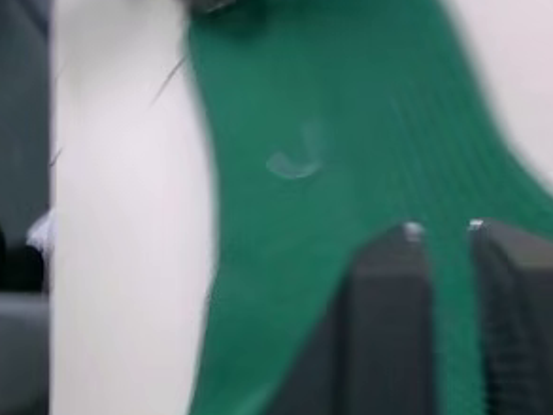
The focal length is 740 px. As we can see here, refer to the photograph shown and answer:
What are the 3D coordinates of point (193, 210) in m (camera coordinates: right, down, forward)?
(-0.023, 0.001, 0.212)

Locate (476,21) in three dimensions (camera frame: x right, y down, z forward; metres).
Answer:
(0.059, -0.055, 0.210)

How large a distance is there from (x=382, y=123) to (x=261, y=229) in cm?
4.2

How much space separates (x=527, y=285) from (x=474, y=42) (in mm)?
148

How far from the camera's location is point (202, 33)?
245 mm

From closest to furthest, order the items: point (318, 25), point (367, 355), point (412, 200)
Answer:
point (367, 355) → point (412, 200) → point (318, 25)

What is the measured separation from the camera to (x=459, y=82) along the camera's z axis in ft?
0.622

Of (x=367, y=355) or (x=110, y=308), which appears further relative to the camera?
(x=110, y=308)

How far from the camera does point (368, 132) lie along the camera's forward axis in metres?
0.192

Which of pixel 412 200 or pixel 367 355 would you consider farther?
pixel 412 200

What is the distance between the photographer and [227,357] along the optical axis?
0.568ft

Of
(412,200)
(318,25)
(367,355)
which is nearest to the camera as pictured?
(367,355)

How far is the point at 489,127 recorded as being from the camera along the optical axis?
17.9cm

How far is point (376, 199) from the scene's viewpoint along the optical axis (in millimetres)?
179

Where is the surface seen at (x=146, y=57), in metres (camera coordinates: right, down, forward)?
(-0.044, -0.052, 0.258)

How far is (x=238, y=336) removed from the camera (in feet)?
0.572

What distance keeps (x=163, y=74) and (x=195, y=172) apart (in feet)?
0.159

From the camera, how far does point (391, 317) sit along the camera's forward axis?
0.071 metres

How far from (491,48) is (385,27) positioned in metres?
0.031

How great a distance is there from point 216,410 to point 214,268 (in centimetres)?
3.7

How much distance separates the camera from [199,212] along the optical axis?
210 mm

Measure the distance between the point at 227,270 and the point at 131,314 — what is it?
0.031 metres
